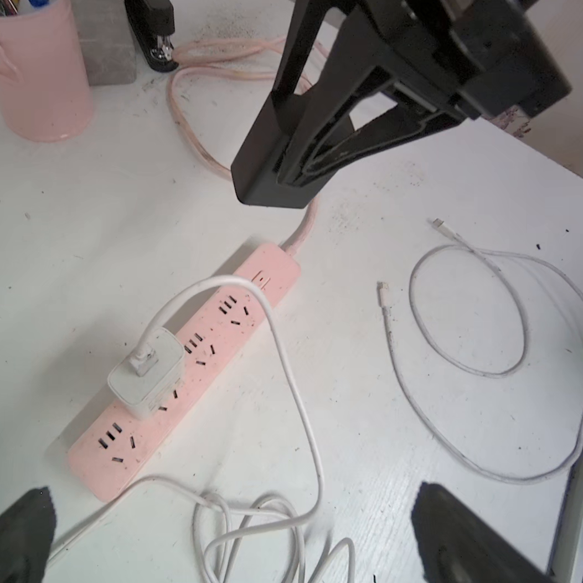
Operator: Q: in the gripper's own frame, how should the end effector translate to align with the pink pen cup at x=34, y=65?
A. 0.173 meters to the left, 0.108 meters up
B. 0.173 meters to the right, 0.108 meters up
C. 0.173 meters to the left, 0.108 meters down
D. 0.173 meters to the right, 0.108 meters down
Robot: A
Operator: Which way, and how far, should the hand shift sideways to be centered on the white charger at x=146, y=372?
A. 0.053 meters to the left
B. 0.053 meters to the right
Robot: A
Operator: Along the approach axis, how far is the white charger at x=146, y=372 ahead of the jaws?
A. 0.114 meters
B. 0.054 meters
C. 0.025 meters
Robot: A
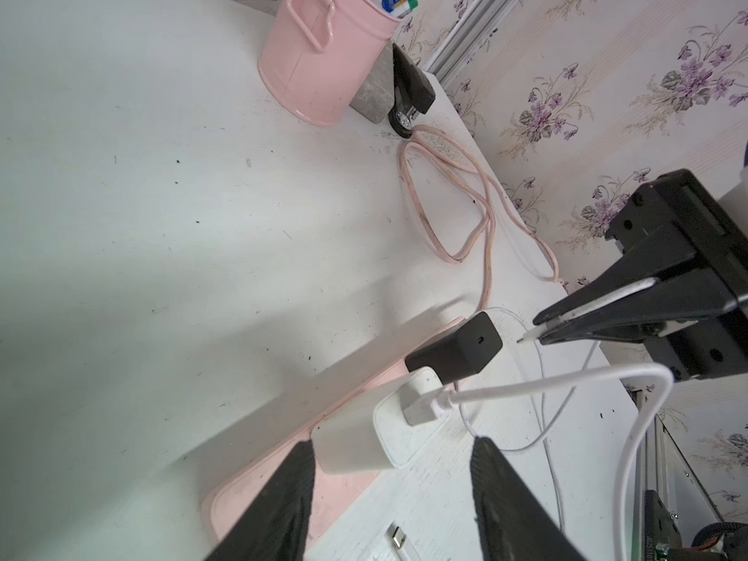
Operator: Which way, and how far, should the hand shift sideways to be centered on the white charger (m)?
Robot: 0.012 meters to the left
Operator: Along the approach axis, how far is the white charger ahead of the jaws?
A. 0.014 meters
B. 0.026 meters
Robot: B
